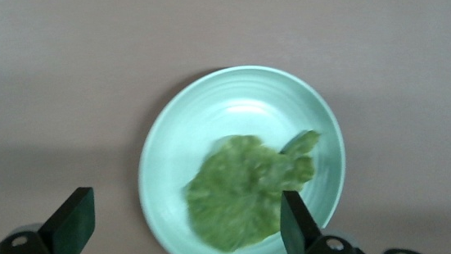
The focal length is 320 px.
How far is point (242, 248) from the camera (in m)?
0.305
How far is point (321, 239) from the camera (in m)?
0.108
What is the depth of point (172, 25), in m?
0.298
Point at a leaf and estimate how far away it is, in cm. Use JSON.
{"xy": [233, 197], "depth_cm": 30.2}
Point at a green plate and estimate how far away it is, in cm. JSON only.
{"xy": [263, 102], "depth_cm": 31.1}
